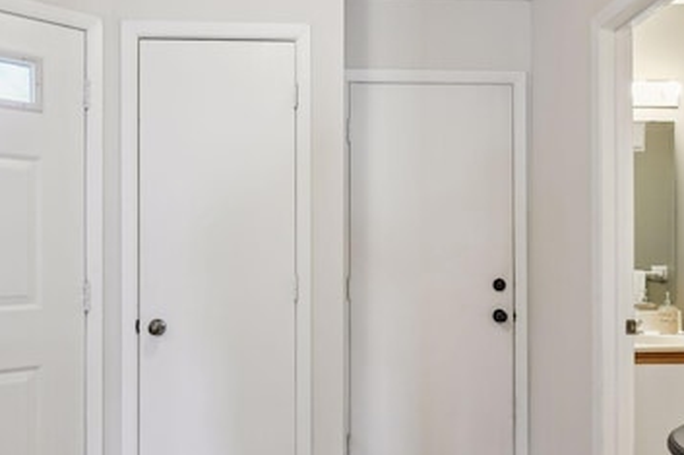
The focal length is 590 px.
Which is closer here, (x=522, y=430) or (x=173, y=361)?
(x=173, y=361)

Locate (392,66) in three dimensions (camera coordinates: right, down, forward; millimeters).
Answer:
(252, -804, 3010)

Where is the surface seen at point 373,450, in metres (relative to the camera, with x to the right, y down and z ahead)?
(0.16, 1.13, 2.93)

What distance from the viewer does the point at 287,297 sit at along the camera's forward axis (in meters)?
2.37

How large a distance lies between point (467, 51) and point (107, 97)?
5.75 feet

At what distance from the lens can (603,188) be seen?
2.31m

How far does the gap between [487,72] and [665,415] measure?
1785 mm

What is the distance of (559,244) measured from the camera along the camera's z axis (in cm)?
267

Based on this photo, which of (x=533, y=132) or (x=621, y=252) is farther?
(x=533, y=132)

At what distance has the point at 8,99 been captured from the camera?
2.15 metres

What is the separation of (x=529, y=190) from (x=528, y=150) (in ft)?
0.68

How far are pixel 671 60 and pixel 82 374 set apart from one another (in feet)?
10.2

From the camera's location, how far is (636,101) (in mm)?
3000

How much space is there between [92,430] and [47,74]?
1376 mm

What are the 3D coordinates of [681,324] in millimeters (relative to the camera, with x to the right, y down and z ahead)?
(1629, 470, 2832)

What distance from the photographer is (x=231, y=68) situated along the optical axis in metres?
2.39

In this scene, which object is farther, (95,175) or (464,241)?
(464,241)

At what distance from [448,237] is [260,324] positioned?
1.13 metres

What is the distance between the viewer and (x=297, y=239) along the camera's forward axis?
238cm

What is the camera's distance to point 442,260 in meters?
2.99

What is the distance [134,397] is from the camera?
7.56ft
